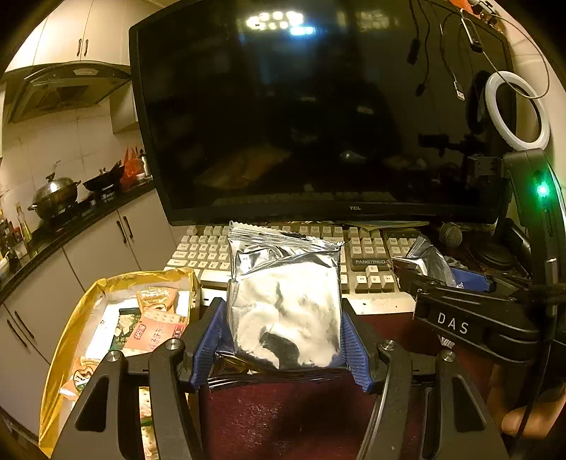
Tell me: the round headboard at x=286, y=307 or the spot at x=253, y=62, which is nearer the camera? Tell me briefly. No round headboard in view, so I can't say.
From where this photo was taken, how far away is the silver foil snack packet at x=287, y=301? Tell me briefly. It's about 10.1 centimetres away.
